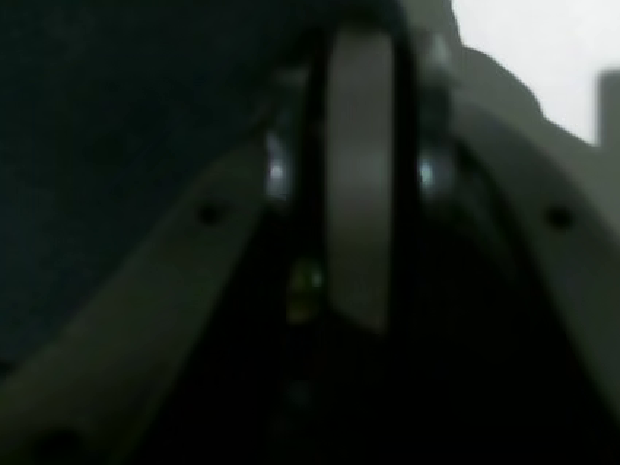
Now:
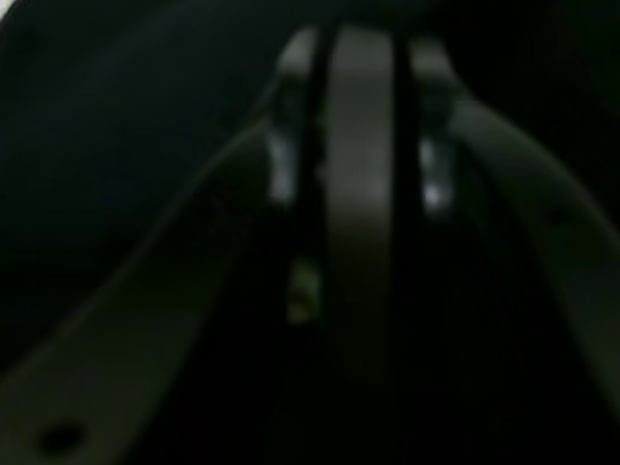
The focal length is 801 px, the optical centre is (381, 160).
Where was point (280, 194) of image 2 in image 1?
on the gripper
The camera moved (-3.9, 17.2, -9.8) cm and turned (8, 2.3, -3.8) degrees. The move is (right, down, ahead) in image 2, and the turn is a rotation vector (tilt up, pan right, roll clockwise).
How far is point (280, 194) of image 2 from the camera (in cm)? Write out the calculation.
In image 1: it moves with the camera, so can't triangulate
Depth ~ 9.2 cm
